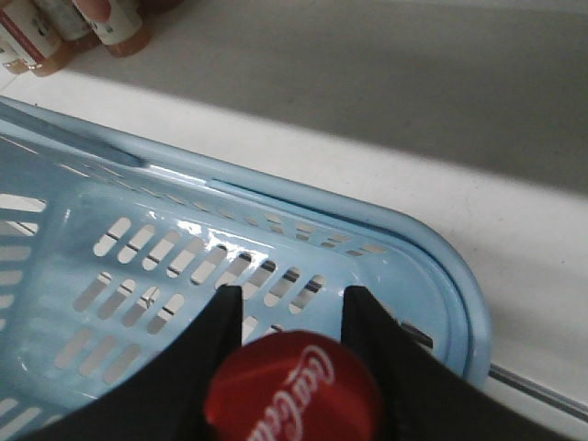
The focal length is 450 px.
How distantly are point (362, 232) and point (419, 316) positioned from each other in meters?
0.04

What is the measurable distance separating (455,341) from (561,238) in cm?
19.4

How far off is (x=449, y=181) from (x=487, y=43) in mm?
172

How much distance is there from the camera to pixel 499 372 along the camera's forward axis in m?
0.27

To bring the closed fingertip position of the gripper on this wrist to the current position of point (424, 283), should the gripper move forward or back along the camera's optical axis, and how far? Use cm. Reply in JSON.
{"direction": "forward", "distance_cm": 5.3}

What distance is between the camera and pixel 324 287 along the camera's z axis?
1.007 feet

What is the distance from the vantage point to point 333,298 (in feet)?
0.97

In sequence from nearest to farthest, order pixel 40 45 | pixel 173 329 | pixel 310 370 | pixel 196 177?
pixel 310 370, pixel 196 177, pixel 173 329, pixel 40 45

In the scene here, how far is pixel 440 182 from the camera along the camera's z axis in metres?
0.36

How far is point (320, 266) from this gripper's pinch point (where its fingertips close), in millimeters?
181

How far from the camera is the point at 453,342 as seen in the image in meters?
0.16

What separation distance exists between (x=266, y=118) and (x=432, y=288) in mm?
333

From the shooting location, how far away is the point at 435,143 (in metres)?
0.38

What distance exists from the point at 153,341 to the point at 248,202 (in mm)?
175

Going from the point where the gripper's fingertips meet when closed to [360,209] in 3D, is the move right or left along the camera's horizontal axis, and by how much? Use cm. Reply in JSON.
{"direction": "right", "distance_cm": 2.4}

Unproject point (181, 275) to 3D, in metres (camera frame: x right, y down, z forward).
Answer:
(-0.081, 0.050, 0.325)

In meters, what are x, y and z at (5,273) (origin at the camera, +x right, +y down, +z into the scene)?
(-0.204, 0.048, 0.321)

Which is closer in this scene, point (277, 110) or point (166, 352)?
point (166, 352)

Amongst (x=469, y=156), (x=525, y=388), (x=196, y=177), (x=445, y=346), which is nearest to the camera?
(x=445, y=346)

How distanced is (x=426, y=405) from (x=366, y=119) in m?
0.38

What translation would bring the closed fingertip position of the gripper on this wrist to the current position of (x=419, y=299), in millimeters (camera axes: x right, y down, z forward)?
(51, 8, 63)

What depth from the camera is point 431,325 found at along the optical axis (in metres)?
0.17

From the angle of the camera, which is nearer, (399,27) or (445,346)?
(445,346)

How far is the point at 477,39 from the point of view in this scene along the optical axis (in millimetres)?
447

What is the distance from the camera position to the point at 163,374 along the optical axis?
7.5cm

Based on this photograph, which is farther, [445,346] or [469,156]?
[469,156]

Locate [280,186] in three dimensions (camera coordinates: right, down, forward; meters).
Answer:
(-0.005, -0.008, 0.168)
